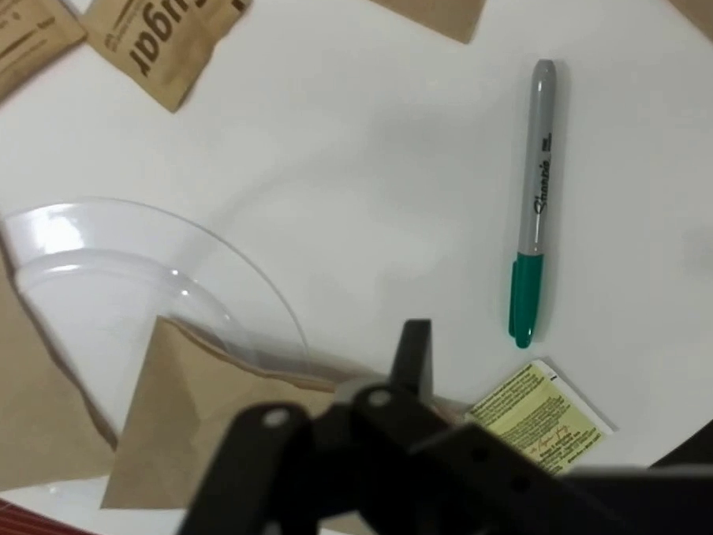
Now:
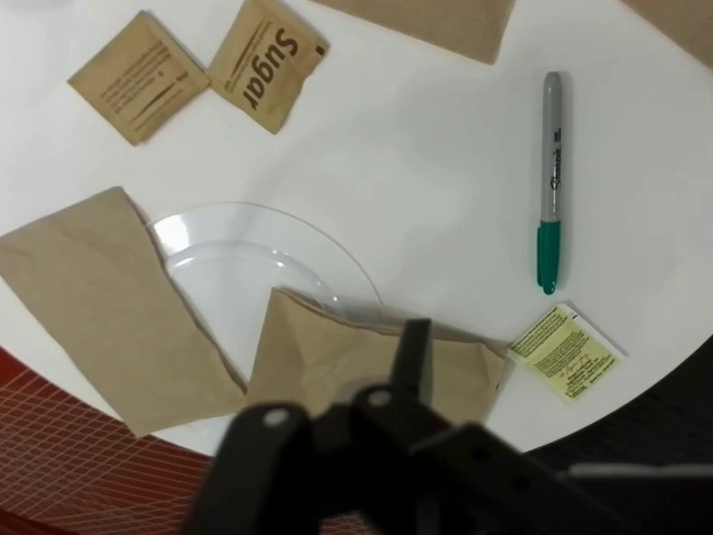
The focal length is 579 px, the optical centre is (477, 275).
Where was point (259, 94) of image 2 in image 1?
[151, 56]
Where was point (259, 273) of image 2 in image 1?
[141, 296]
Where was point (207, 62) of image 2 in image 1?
[81, 6]
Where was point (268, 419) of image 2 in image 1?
on the gripper
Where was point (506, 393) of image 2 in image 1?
hidden
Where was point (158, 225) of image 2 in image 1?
[9, 222]
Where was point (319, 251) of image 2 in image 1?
[225, 272]
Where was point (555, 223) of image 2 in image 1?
[536, 257]
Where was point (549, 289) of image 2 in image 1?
[523, 342]
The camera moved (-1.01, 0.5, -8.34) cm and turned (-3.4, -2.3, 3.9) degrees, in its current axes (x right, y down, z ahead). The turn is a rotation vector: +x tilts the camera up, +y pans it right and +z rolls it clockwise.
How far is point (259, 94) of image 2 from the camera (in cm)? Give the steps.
In image 1: (151, 56)
Lens distortion: small
With the camera's turn undone = (151, 56) rotated by (3.4, 2.3, -3.9) degrees = (159, 43)
Disparity in x = 159 − 259 = -100 px
Pixels from centre = 159 − 477 = -318 px
Depth = (focal length × move right − pixels from centre × move ahead) / disparity = (579 × (-1.01) − (-318) × (-8.34)) / (-100) = (-584.79 − 2652.12) / (-100) = -3236.91 / (-100) = 32.4 cm
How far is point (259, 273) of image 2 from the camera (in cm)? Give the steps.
In image 1: (141, 296)
Lens distortion: small
With the camera's turn undone = (141, 296) rotated by (3.4, 2.3, -3.9) degrees = (173, 283)
Disparity in x = 173 − 259 = -86 px
Pixels from centre = 173 − 477 = -304 px
Depth = (focal length × move right − pixels from centre × move ahead) / disparity = (579 × (-1.01) − (-304) × (-8.34)) / (-86) = (-584.79 − 2535.36) / (-86) = -3120.15 / (-86) = 36.3 cm
